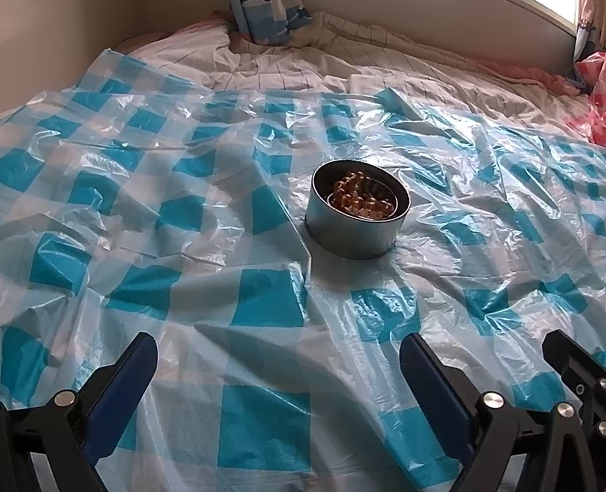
Euclidean distance the surface at 64,296 to the surface at 436,109	28.3 in
estimated depth of the surface at 436,109	22.7 in
3D distance between the surface at 35,385 and the surface at 413,288	12.9 in
camera range to the surface at 64,296	7.7 in
